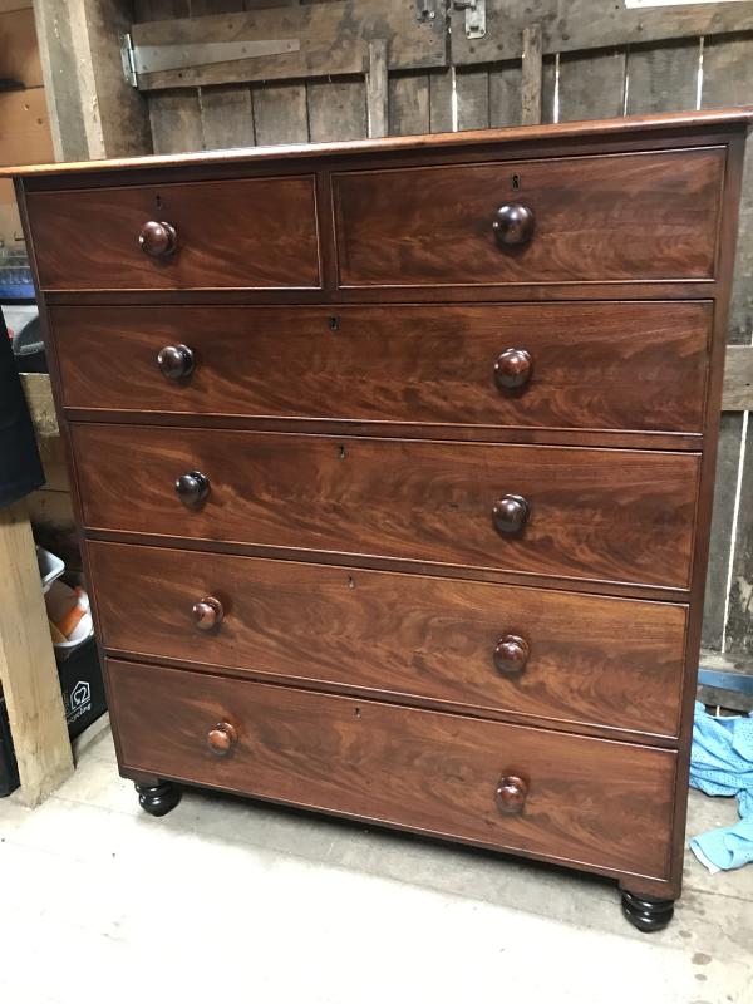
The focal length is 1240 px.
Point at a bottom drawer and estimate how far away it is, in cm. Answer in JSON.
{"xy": [404, 766], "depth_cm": 222.0}
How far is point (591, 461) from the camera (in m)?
1.962
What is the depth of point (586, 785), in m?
2.109
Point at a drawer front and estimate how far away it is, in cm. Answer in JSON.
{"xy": [398, 363], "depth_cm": 201.5}
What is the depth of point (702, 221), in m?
1.825
